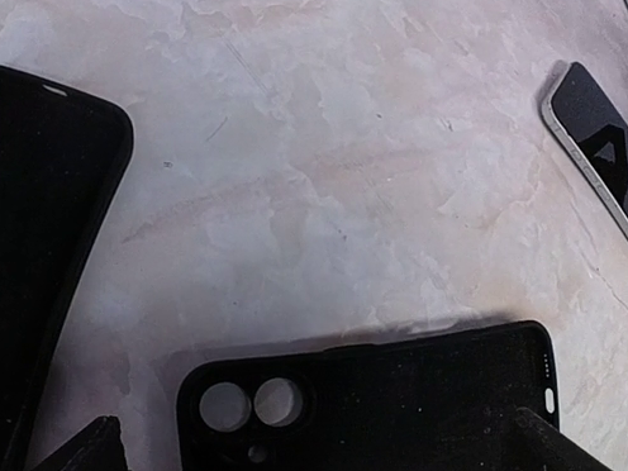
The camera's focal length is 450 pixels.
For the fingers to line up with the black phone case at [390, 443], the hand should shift 1.1 in right.
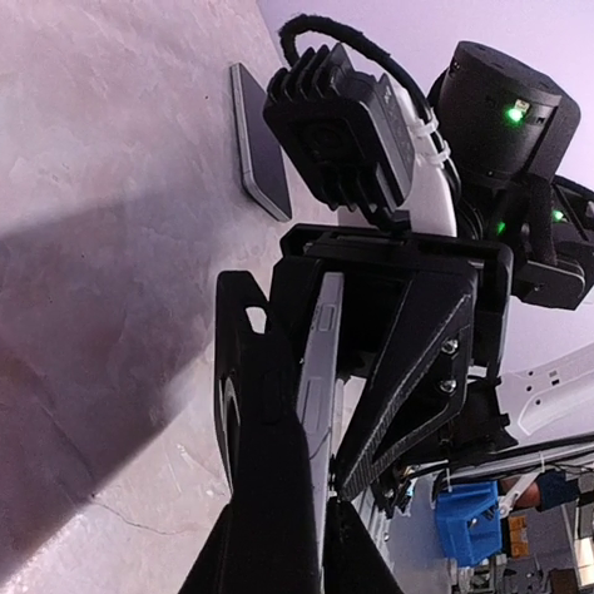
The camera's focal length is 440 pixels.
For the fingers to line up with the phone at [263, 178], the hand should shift 0.5 in left.
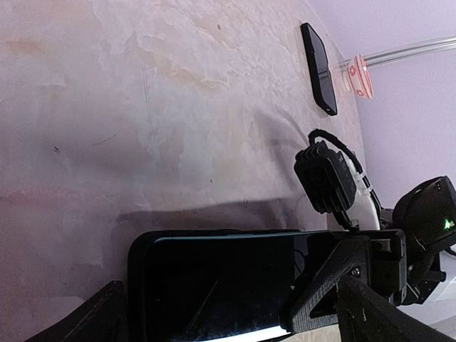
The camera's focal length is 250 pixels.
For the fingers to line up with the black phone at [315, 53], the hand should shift 5.2 in right.
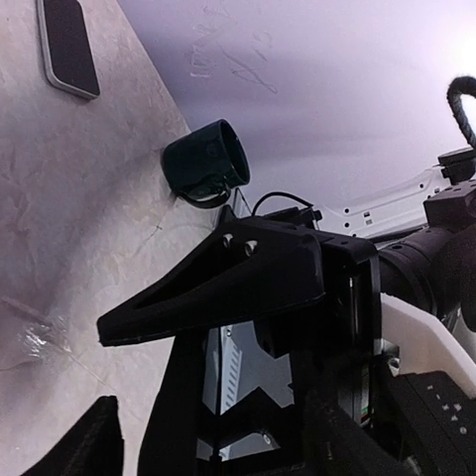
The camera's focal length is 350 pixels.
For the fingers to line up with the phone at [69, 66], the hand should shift 5.2 in left.
